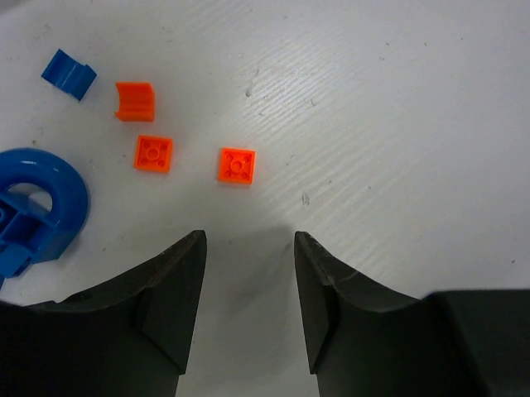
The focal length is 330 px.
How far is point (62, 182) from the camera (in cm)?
14.2
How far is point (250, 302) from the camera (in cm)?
15.5
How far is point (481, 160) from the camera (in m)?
0.170
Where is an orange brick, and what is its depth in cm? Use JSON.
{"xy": [153, 150], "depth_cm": 15.4}
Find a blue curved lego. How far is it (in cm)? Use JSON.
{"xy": [36, 235], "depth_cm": 13.7}
